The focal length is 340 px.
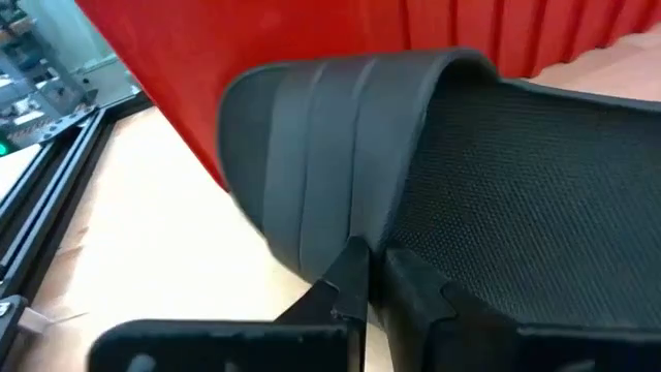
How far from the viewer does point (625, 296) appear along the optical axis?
0.104 meters

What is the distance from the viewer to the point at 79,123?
15.41 inches

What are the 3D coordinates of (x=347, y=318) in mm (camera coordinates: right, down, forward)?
(2, 22, 56)

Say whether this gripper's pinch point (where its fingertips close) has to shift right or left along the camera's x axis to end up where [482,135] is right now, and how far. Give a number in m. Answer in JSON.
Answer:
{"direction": "right", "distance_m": 0.045}

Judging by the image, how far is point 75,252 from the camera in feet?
0.822

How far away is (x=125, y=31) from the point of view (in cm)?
15.5

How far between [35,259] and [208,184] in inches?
5.23

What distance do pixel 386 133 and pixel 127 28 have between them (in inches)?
5.51

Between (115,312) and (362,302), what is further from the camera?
(115,312)

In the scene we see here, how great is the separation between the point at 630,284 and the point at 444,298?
84mm

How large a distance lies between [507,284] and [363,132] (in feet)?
0.237

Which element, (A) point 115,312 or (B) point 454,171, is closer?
(B) point 454,171

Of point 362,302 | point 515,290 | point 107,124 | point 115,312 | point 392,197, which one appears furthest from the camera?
point 107,124

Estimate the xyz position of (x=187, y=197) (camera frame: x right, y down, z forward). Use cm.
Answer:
(-11.5, 0.6, 26.3)

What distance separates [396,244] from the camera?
3.66 inches

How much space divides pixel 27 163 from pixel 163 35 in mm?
314

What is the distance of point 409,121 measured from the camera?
90 millimetres

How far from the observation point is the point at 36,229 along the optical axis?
253 millimetres

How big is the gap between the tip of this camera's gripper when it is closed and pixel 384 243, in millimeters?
16

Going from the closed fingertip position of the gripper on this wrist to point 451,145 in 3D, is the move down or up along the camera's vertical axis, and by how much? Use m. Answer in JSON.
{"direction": "up", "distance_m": 0.036}

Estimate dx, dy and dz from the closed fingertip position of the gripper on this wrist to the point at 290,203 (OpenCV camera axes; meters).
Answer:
(-0.026, -0.014, 0.014)

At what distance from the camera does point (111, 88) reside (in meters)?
0.433

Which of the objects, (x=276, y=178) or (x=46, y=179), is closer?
(x=276, y=178)

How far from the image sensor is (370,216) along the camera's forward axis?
9.9 centimetres

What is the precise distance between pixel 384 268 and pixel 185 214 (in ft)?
0.677

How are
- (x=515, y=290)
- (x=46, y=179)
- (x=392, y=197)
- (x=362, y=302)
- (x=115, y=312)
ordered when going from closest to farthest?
1. (x=362, y=302)
2. (x=392, y=197)
3. (x=515, y=290)
4. (x=115, y=312)
5. (x=46, y=179)

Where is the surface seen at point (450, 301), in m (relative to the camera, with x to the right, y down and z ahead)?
(0.022, 0.021, 0.062)
